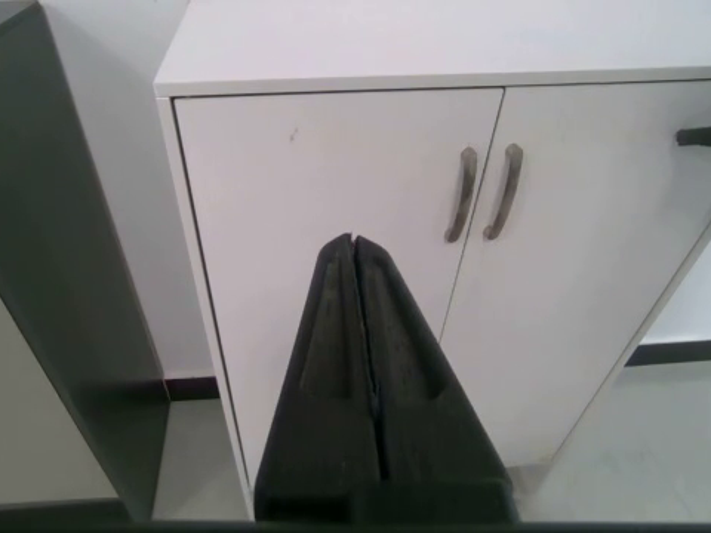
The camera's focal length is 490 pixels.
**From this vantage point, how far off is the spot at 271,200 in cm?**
From the viewpoint of this photo, the spot at 271,200 is 40 cm away.

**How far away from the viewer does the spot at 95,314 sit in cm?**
The range from the camera to the spot at 95,314 is 62 cm.

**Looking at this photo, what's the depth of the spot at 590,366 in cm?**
The distance between the lens and the spot at 590,366 is 61 cm.

